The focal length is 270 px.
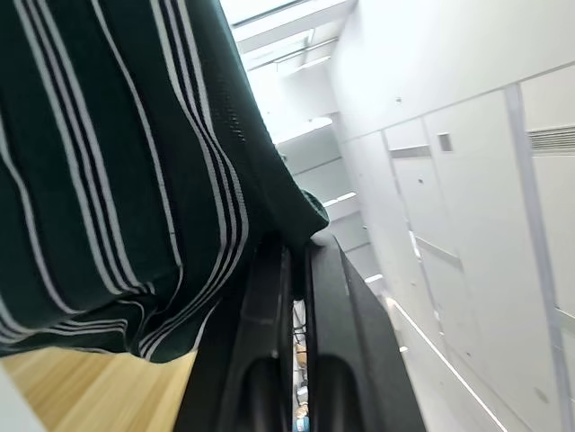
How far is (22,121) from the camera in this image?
0.252 ft

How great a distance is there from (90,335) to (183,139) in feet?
0.266

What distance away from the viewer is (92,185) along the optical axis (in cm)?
8.0

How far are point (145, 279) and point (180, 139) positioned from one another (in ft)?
0.152

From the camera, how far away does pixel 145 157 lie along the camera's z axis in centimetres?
8.0

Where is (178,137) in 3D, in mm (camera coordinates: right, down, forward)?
(-33, -26, 80)

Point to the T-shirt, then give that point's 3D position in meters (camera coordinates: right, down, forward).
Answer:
(109, 162), at (-0.053, -0.019, 0.080)

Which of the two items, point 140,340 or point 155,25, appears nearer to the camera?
point 155,25

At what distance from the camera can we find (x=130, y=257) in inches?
3.39

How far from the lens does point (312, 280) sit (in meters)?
0.065

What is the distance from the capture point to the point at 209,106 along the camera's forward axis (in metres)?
0.077

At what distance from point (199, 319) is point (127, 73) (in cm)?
7.9

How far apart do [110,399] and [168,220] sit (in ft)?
1.939

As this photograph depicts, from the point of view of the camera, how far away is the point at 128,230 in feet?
0.276

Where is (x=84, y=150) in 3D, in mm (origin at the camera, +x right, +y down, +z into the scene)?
(-59, -22, 79)

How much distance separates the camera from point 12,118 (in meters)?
0.077
